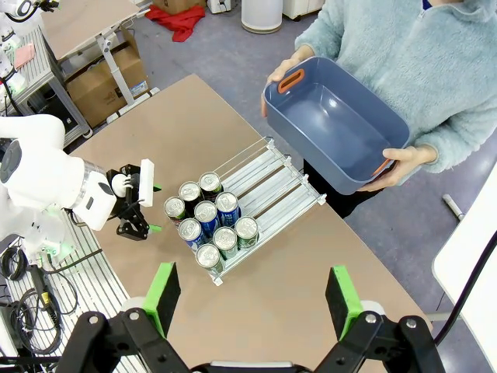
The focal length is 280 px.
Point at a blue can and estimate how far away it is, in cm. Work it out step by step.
Position in the image: (227, 202)
Edges: (219, 211), (238, 206)
Size in the image = sqrt((238 - 219)**2 + (211 - 206)**2) = 20 px
Physical size ~ 4.5 cm
Depth = focal length * physical size / size in the image = 280 * 4.5 / 20 = 63.0 cm
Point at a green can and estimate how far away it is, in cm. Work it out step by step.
Position in the image: (245, 227)
Edges: (236, 235), (258, 230)
Size in the image = sqrt((258 - 236)**2 + (235 - 230)**2) = 23 px
Physical size ~ 4.7 cm
Depth = focal length * physical size / size in the image = 280 * 4.7 / 23 = 57.2 cm
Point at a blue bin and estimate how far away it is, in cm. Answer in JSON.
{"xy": [334, 120], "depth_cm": 63.1}
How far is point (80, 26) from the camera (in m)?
1.259
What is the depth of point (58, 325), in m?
0.731
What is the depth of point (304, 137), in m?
0.532
